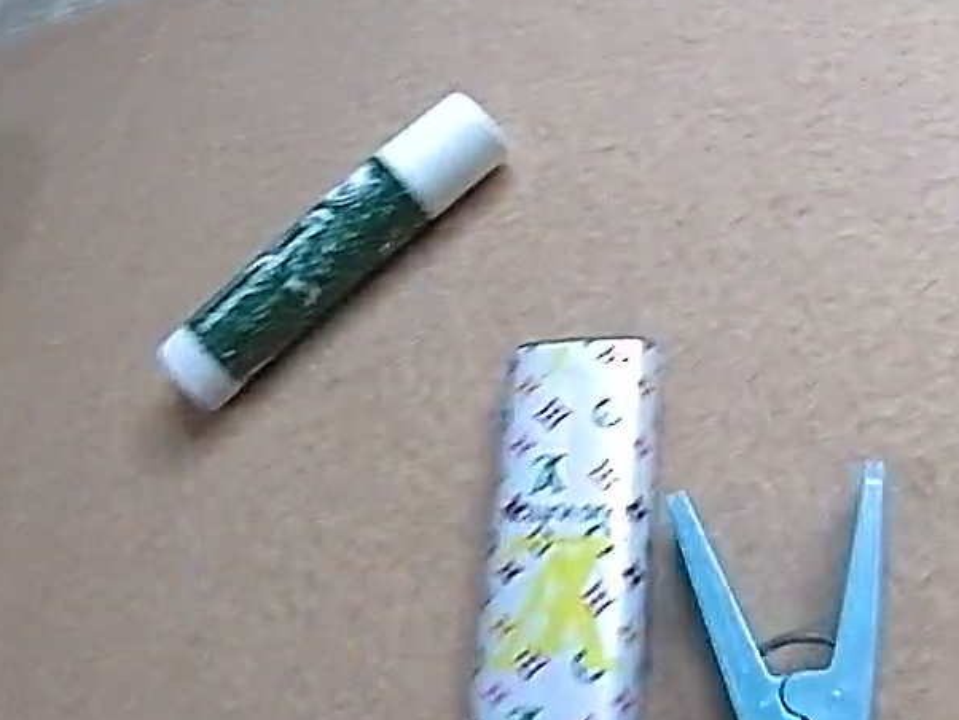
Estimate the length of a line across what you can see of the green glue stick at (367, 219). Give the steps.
Real span ≈ 7.3 cm
Endpoints: (175, 389), (487, 115)
Span in the image = √((487 - 175)² + (389 - 115)²) = 415 px
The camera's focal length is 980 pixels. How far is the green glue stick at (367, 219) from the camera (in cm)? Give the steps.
Distance = focal length × real span / span in the image = 980 × 7.3 / 415 = 17.2 cm
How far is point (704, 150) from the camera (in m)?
0.161
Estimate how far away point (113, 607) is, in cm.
17.1
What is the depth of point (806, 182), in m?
0.152
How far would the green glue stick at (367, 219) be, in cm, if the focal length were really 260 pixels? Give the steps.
Distance = focal length × real span / span in the image = 260 × 7.3 / 415 = 4.6 cm
